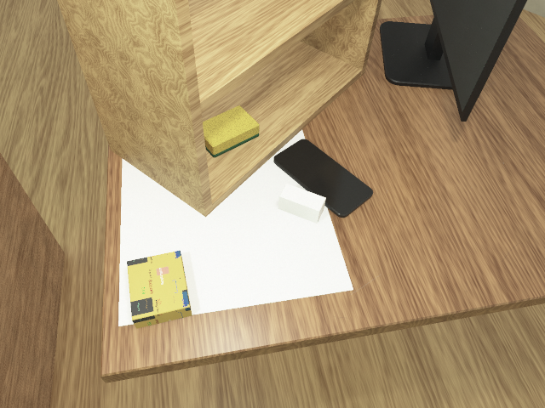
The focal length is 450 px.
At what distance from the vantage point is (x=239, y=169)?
0.715 meters

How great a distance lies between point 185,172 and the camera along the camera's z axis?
0.622 metres

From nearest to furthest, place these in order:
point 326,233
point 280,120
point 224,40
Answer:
point 224,40
point 326,233
point 280,120

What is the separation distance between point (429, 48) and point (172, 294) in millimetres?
716

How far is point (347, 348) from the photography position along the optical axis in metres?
1.373

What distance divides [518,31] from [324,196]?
0.693m

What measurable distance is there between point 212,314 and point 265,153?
28.3 cm

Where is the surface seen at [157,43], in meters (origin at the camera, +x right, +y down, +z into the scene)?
(-0.120, -0.167, 0.469)

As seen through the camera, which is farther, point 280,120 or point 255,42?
point 280,120

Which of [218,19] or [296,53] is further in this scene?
[296,53]

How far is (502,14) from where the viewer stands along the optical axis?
0.583m

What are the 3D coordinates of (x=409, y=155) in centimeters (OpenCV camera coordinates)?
(23.5, -8.4, 77.2)

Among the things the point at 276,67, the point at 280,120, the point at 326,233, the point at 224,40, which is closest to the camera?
the point at 224,40

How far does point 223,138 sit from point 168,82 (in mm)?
220

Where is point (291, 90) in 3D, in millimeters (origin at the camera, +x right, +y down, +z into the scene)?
(36, -212, 839)

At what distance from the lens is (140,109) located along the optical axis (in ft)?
1.930

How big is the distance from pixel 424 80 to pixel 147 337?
692 mm

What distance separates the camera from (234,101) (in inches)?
32.06

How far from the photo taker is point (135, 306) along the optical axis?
0.556 metres

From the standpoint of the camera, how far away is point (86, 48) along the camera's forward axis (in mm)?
575

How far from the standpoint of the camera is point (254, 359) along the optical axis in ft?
4.398

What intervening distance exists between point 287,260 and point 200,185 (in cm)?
16.1

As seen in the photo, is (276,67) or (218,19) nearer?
(218,19)
